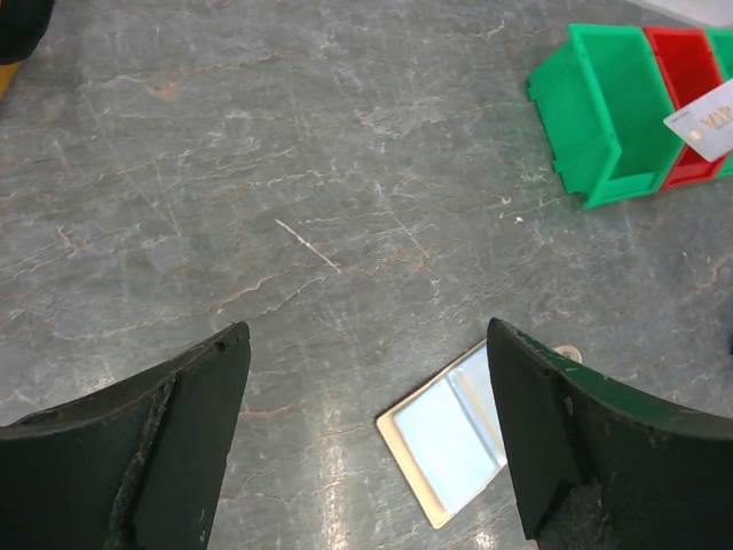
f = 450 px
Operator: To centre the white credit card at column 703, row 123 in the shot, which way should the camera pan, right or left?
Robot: right
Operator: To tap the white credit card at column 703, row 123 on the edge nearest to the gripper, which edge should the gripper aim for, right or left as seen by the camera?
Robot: left
